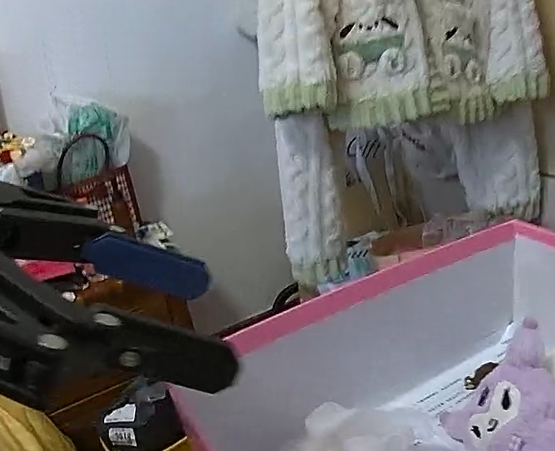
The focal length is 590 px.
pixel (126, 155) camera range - 143 centimeters.
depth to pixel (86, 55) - 141 centimeters.
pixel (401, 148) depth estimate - 156 centimeters.
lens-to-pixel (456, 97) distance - 107 centimeters.
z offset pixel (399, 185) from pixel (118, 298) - 48 centimeters.
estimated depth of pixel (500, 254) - 43 centimeters.
